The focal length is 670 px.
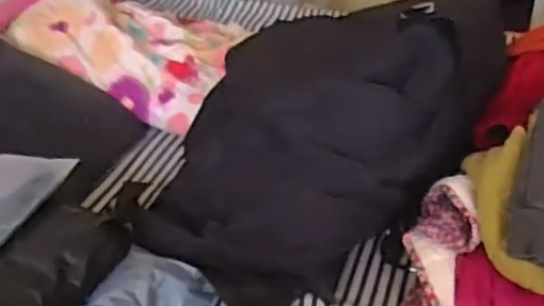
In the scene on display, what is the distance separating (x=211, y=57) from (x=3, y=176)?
55.0 centimetres

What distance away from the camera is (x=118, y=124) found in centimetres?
128.6

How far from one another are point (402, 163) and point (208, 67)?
1.879 feet

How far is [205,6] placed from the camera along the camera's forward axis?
5.649 feet

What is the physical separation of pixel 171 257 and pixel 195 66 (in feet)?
1.669

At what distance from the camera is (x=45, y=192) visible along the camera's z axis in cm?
91.4

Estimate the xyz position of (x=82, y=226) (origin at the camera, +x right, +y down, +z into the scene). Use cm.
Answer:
(-24.8, 9.9, 90.2)

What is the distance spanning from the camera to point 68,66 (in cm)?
138.9

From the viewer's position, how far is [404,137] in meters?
0.846

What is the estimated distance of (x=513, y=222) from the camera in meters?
0.779

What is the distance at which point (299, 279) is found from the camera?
881 mm

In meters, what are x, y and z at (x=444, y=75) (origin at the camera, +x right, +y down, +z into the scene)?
(0.227, -0.101, 0.874)

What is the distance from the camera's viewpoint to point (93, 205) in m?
1.122

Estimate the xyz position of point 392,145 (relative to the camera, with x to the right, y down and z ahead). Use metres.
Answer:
(0.153, -0.009, 0.842)

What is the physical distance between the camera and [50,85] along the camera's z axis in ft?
3.981

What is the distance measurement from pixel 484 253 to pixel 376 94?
0.246m
